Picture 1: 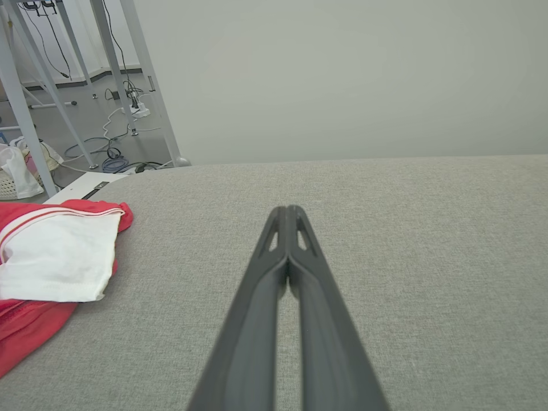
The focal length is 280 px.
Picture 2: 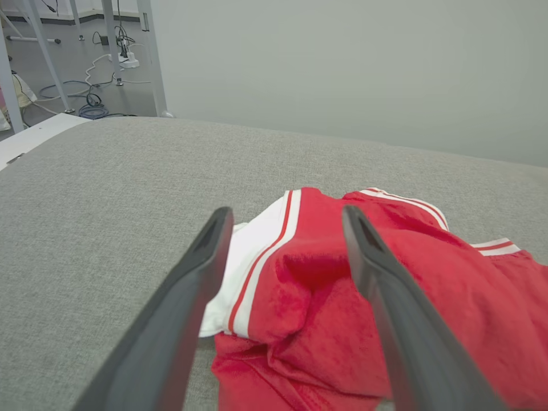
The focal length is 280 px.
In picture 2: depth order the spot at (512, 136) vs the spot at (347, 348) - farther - the spot at (512, 136)
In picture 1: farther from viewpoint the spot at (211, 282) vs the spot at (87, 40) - the spot at (87, 40)
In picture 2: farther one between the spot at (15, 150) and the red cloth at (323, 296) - the spot at (15, 150)
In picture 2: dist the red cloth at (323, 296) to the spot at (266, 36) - 54.1 cm
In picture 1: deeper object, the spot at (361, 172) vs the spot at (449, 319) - the spot at (361, 172)
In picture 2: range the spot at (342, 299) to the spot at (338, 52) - 52.8 cm
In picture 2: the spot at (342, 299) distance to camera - 16.6 cm
